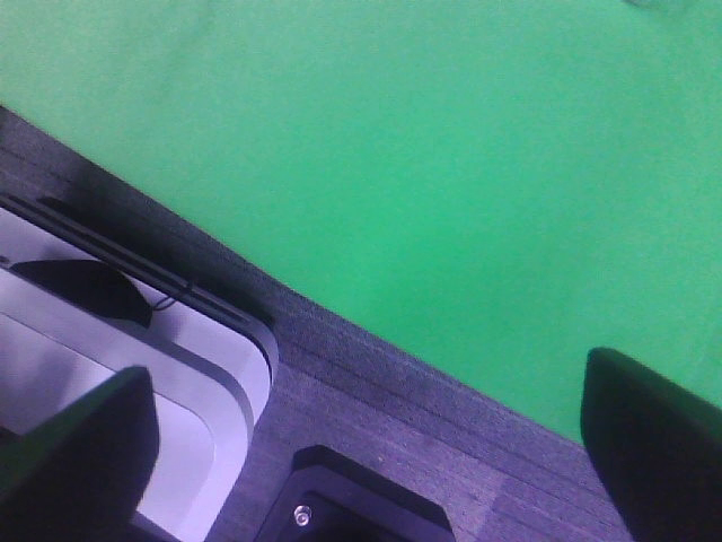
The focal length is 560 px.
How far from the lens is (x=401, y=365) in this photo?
1.116 metres

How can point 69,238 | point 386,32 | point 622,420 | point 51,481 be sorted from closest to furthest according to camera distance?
point 51,481, point 622,420, point 386,32, point 69,238

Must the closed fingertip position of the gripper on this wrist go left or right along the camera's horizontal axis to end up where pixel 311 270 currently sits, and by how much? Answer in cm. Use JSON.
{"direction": "left", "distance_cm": 2.8}

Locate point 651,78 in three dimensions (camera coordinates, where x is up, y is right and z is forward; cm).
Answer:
(9.5, 16.1, 31.6)

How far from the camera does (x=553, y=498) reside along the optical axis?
1.160m

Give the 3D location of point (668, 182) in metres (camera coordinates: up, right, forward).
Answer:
(0.038, 0.172, 0.320)

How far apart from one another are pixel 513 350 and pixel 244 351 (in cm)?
73.8

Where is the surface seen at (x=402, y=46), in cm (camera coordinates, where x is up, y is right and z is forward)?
(11.1, 2.2, 30.8)

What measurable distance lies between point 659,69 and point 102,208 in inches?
40.36

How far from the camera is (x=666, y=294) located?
32.3 cm

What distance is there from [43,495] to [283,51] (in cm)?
26.6

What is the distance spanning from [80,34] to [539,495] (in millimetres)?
1170

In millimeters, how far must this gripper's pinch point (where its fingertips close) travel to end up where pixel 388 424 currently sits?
1058

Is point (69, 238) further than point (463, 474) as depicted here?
No

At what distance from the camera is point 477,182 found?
315 mm

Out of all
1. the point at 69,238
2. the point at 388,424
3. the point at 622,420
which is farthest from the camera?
the point at 388,424

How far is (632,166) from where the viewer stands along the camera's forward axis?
318mm

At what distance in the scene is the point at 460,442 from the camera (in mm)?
1138

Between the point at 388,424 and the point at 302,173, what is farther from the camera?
the point at 388,424

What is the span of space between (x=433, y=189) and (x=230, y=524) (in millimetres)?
1060

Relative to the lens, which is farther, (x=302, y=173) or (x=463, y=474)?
(x=463, y=474)

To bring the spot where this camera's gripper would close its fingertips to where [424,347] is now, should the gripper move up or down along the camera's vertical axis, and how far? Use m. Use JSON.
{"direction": "down", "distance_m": 0.023}

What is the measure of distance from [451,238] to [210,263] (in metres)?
0.859

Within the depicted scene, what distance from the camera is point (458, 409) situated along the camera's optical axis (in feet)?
3.711

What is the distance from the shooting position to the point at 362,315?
31.8 centimetres

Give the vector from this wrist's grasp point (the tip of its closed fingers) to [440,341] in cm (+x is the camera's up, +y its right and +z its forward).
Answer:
(-2.0, 4.5, 19.9)

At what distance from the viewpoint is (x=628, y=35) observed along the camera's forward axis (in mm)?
314
